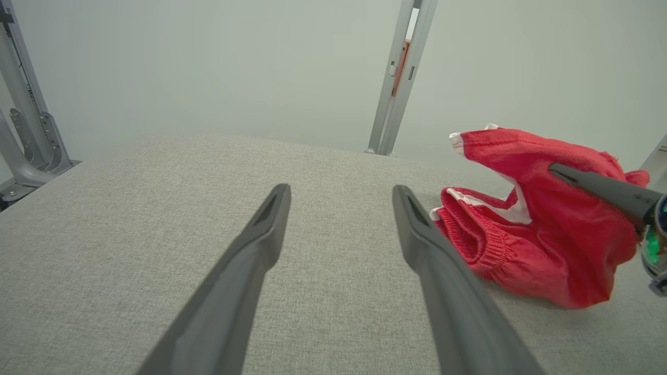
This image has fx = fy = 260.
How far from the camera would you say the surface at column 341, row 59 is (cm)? 68.0 cm
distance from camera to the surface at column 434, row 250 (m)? 0.076 m
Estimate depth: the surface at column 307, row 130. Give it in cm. 78.1 cm
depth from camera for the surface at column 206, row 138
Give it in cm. 44.1 cm
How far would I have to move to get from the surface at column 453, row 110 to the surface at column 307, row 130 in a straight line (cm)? 43.6 cm
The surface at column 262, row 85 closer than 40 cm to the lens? no
